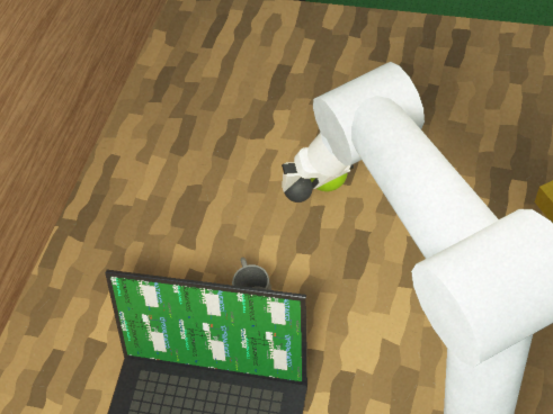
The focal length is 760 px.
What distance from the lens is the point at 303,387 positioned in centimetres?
132.5

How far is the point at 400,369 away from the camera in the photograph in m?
1.338

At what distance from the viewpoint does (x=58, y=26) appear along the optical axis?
57.58 inches

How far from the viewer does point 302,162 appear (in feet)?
3.866

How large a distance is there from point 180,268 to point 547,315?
0.914 meters

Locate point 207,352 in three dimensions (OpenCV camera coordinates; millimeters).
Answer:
(-120, 255, 1331)

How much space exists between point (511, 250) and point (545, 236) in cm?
3.3

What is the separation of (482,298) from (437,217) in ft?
0.427

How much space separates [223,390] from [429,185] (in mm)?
673

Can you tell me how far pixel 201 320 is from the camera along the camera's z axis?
4.215ft

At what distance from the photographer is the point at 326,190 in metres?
1.525

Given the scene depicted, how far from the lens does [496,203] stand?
1.499m

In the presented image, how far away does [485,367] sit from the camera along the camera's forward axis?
2.525 feet

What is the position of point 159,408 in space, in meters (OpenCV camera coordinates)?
(-0.205, 0.354, 1.330)
